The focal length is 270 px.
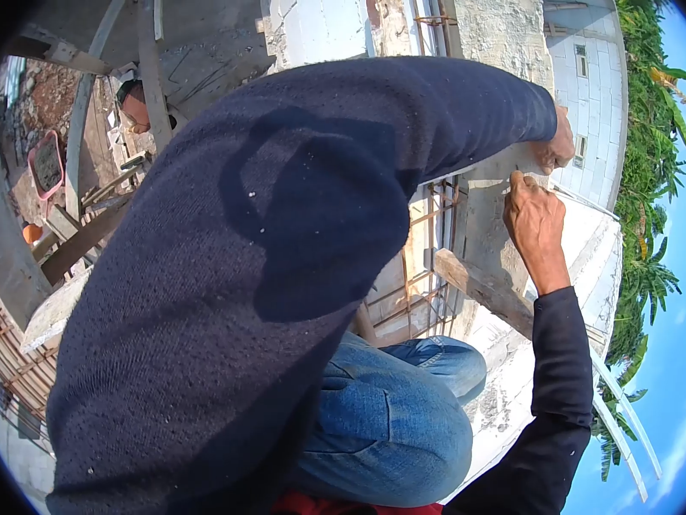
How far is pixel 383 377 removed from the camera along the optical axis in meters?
0.18

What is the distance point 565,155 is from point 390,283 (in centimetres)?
51.7

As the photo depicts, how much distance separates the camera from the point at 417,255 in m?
0.69

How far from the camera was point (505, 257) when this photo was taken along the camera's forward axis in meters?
0.43

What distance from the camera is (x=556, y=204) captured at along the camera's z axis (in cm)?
23.8

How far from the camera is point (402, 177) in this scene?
0.332ft

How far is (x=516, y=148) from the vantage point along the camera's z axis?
12.57 inches

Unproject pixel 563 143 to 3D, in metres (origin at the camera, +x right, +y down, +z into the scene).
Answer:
(0.249, -0.132, 0.201)

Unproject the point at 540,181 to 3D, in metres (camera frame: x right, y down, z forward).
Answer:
(0.292, -0.115, 0.302)

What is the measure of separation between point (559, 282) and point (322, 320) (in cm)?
31.9

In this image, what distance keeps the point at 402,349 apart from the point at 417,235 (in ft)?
1.03

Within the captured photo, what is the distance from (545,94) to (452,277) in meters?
0.45

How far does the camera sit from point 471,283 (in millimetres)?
503

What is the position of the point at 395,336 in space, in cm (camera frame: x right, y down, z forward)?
(16.1, 24.6, 79.0)

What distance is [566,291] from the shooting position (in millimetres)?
233

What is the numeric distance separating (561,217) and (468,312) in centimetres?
58.3

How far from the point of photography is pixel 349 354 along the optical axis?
213 mm

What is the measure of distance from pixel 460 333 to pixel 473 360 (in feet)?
1.77
